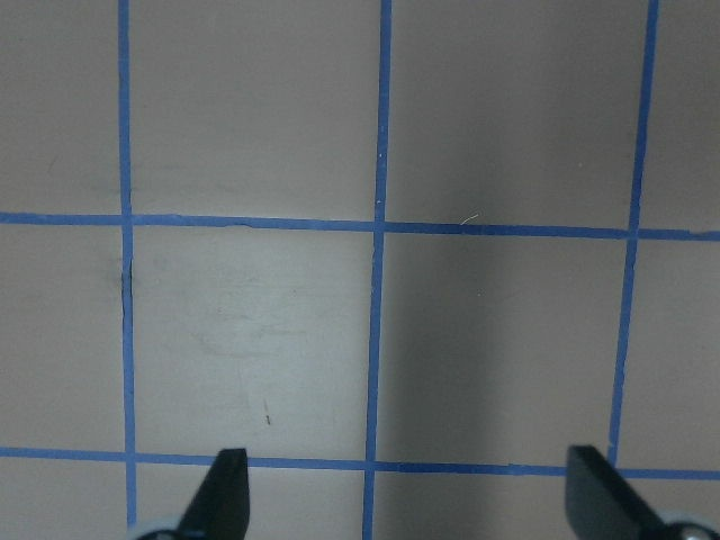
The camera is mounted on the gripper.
For this image, determine the depth of pixel (109,353). [mm] A rough figure will do. Digits only.
Answer: 513
How long would a straight line from pixel (161,510) to pixel (435,153) be? [mm] A rough figure will do. Digits only.
Answer: 450
How far into the scene is pixel (566,152), counting from the camera? [mm] A rough figure will do. Digits only.
Answer: 487
What's the depth of pixel (149,356) in this frame? [mm] A rough figure will do. Digits only.
Answer: 513
